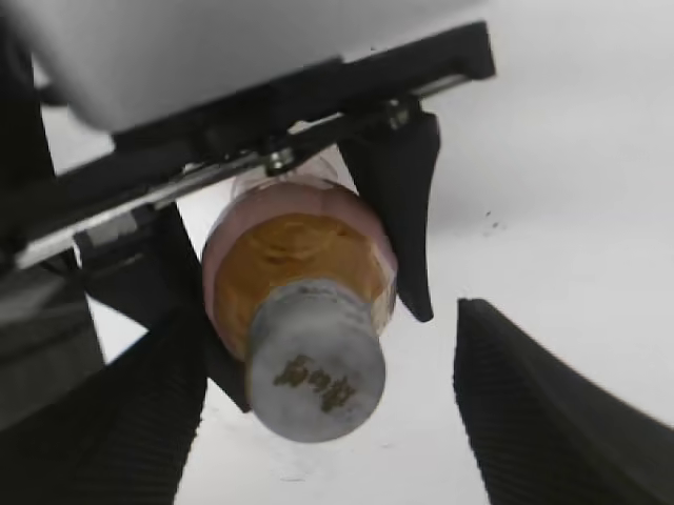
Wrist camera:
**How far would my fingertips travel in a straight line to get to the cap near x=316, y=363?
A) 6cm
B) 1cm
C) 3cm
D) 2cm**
C

